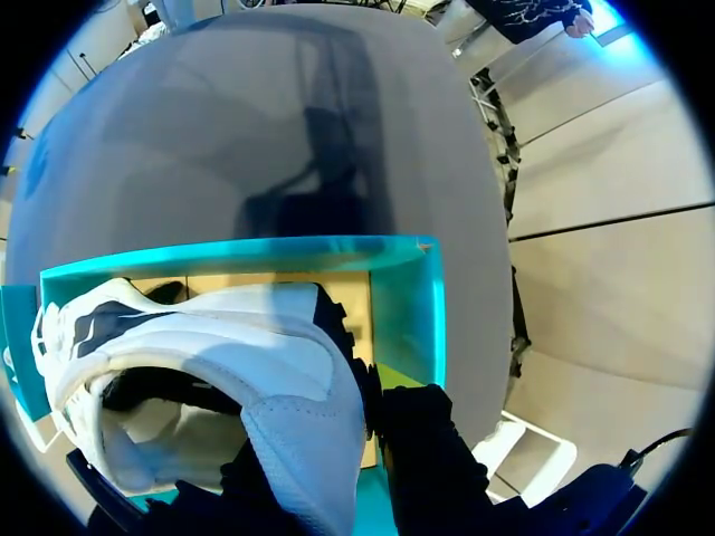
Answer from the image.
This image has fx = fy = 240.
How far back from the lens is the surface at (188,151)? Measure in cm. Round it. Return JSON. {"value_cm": 23}
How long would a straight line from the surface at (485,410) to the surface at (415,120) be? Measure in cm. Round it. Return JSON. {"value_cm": 48}
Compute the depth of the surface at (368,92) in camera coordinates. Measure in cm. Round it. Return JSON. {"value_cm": 28}
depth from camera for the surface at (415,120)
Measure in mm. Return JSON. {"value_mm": 295}
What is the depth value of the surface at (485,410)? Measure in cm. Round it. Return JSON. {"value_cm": 30}
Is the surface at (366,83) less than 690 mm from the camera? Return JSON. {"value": true}
